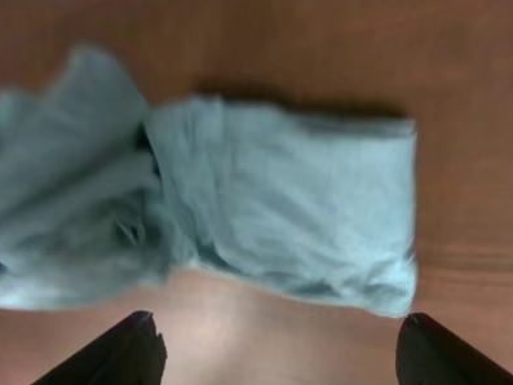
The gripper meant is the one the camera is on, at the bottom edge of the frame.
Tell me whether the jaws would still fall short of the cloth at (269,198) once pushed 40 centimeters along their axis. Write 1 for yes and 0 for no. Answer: 0
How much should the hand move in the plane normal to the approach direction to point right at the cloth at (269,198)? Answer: left 0.8 centimeters, then down 4.3 centimeters
